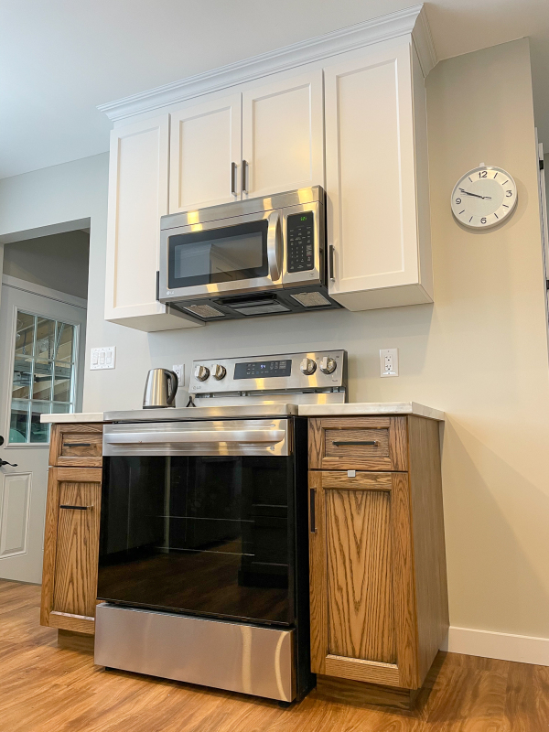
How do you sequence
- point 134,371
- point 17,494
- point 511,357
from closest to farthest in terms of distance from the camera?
point 511,357, point 134,371, point 17,494

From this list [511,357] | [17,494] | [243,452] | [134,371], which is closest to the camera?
[243,452]

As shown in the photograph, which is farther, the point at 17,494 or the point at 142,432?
the point at 17,494

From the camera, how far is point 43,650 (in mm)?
2117

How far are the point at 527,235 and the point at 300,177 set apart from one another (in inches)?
36.6

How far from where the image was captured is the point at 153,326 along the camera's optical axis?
108 inches

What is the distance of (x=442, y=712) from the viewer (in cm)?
163

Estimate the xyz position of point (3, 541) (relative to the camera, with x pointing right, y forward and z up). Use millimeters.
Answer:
(-1682, 3443, -1086)

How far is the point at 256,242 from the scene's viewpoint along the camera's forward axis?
2248 mm

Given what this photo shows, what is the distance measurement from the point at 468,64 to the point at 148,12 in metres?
1.33

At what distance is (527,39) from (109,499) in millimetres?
2467

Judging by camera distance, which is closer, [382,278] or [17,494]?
[382,278]

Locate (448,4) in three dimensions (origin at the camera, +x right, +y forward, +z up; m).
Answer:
(0.65, 2.08, 1.36)

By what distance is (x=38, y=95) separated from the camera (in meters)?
2.67

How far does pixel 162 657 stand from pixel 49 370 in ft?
8.65

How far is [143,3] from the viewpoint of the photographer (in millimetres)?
2090

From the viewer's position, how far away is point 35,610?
264 cm

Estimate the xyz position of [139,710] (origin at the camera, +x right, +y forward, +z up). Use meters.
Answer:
(-0.40, 1.64, -1.02)

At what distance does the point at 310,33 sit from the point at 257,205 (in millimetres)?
717

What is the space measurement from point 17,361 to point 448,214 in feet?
9.56

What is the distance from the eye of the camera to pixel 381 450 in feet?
5.59

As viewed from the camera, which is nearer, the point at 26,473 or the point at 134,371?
the point at 134,371

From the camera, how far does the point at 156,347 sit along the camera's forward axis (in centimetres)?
286
